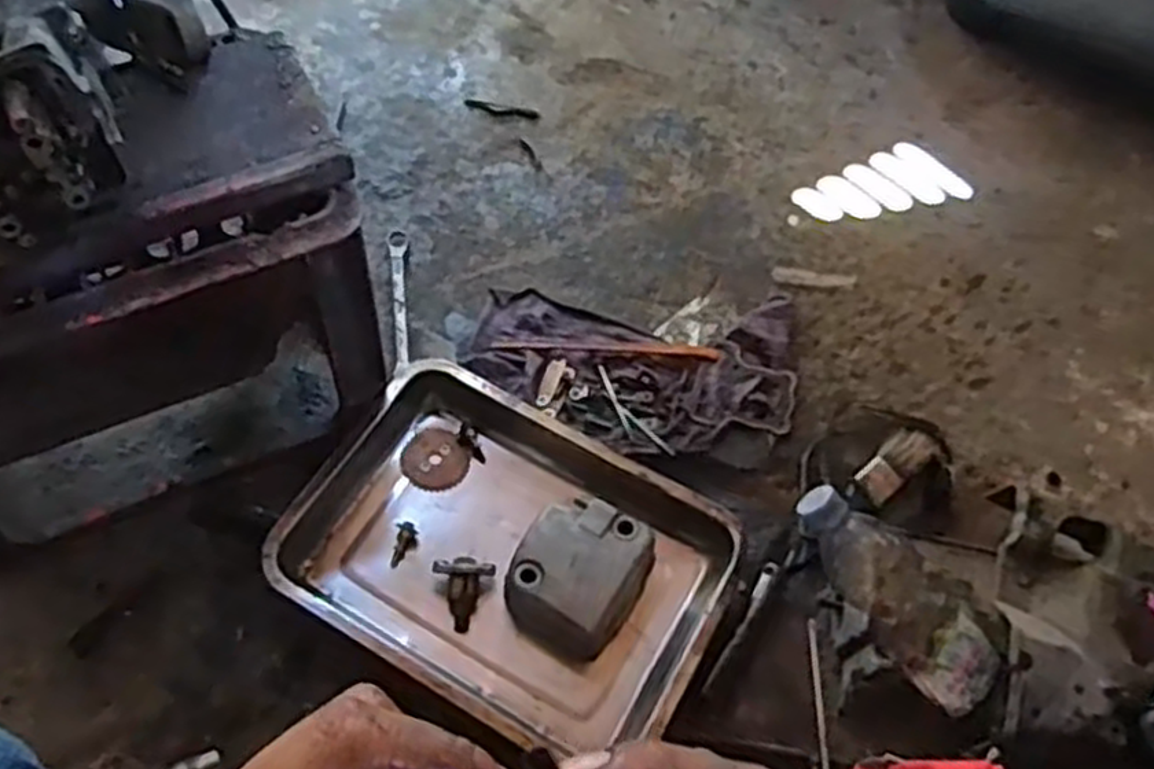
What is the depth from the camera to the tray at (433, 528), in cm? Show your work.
Opposite edges: (323, 464), (700, 668)
Physical span across the line of sight ≈ 36.7 cm
Span in pixels = √((700 − 323)² + (668 − 464)²) = 429 px
Focal length ≈ 960 px
Depth = focal length × physical span ÷ span in pixels = 960 × 36.7 ÷ 429 = 82.1 cm
